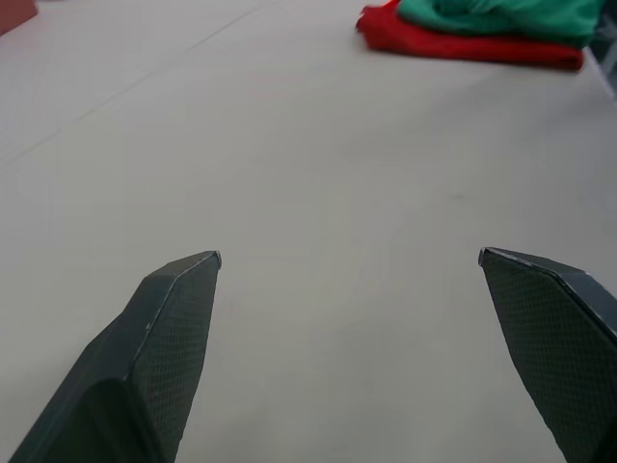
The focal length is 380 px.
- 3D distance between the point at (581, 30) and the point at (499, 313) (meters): 0.371
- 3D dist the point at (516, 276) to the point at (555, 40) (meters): 0.370
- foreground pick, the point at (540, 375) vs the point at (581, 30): point at (540, 375)
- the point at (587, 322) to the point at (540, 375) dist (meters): 0.018
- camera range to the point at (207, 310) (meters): 0.090
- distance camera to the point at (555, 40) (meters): 0.346
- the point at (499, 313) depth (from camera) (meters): 0.091
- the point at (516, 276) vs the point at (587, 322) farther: point at (516, 276)
